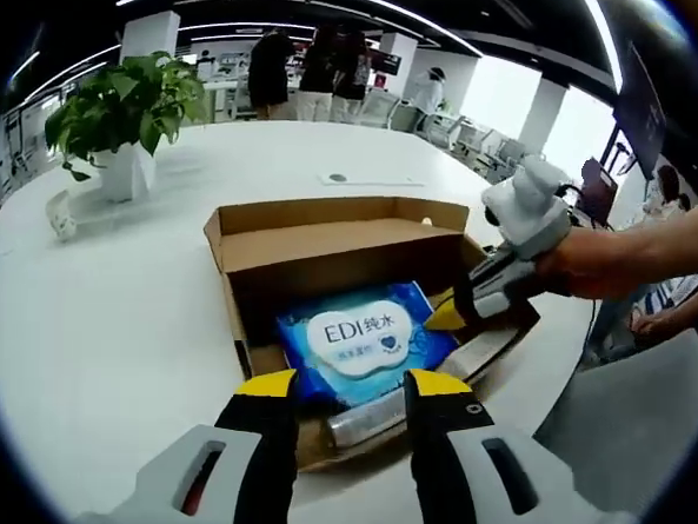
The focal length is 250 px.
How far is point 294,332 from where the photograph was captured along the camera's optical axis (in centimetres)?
22.2

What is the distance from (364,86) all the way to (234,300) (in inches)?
117.03

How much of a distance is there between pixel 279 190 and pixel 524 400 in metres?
0.54

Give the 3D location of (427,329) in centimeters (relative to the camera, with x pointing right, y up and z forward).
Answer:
(8.5, -7.3, 25.4)

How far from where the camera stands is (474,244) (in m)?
0.29

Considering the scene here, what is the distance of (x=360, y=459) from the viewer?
169mm

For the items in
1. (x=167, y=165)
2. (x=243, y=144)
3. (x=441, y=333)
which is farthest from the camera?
(x=243, y=144)

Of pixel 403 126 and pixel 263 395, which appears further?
pixel 403 126

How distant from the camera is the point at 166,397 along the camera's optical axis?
0.536ft

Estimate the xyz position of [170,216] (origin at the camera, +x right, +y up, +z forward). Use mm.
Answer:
(-311, 80, 345)

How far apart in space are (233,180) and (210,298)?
0.30 meters

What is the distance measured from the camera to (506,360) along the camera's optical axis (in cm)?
27.3

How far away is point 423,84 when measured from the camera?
2872 millimetres

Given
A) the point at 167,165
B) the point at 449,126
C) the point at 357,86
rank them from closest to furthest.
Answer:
the point at 167,165
the point at 357,86
the point at 449,126

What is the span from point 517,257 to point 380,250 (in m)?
0.14

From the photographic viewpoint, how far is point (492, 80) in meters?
3.70

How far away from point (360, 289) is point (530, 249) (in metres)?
0.18

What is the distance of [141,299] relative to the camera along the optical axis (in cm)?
22.7

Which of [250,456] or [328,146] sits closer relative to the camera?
[250,456]

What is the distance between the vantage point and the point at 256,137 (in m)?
0.69

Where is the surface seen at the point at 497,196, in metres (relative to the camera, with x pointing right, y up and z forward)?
(0.134, 0.060, 0.191)

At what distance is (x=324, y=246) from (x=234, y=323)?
4.73 inches
